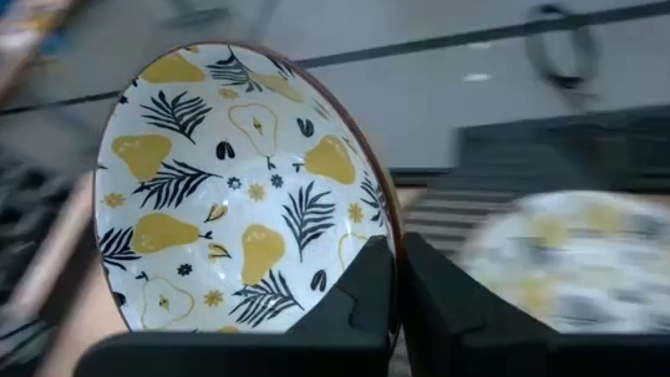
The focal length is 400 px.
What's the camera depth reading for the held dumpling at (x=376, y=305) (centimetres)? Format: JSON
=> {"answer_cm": null}
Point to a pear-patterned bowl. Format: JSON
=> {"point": [242, 209]}
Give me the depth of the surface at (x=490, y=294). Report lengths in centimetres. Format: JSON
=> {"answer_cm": 7.1}
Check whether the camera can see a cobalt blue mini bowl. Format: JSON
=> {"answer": false}
